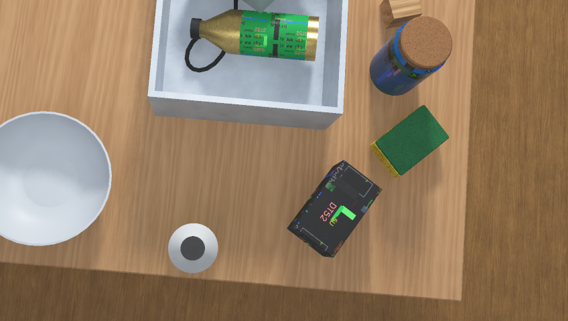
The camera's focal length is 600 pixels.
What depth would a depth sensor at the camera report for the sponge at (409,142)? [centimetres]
About 90.5 cm.
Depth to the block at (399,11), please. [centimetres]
About 92.6 cm.
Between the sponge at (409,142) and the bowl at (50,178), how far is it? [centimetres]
About 52.9 cm.
